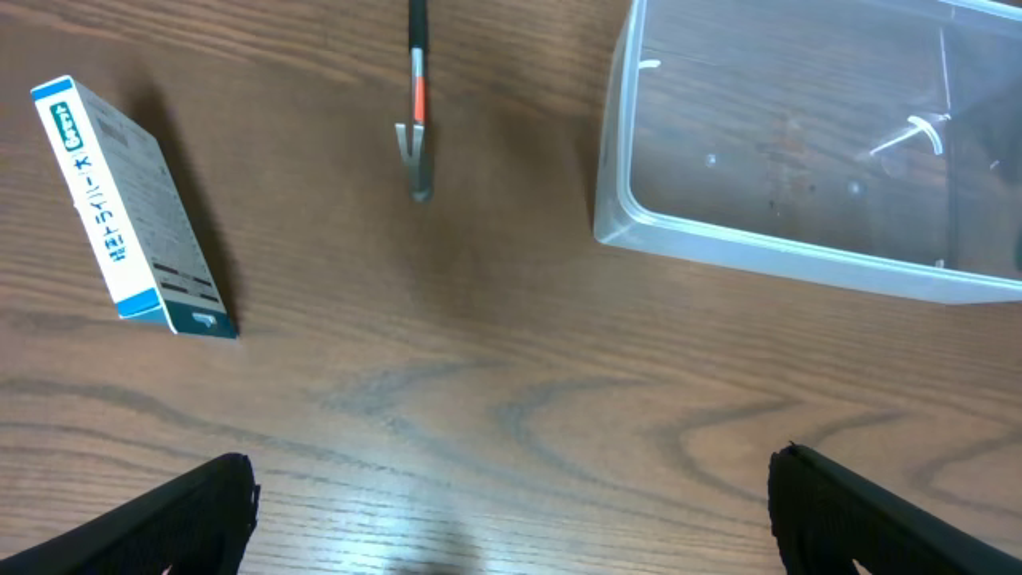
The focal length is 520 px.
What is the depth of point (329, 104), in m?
0.358
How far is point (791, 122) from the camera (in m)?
0.405
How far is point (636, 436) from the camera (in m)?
0.348
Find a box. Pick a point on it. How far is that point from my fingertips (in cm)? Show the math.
Where the fingertips would meet: pixel (509, 472), depth ≈ 9.5 cm
Box: pixel (157, 277), depth ≈ 26.2 cm
Ahead = object depth - fingertip depth = 26.2 - 9.5 = 16.7 cm
Right of the fingertips ≈ -18.1 cm
Down from the fingertips ≈ -3.9 cm
Straight-line distance = √(ahead² + right² + down²) = √(16.7² + (-18.1)² + (-3.9)²) = 24.9 cm
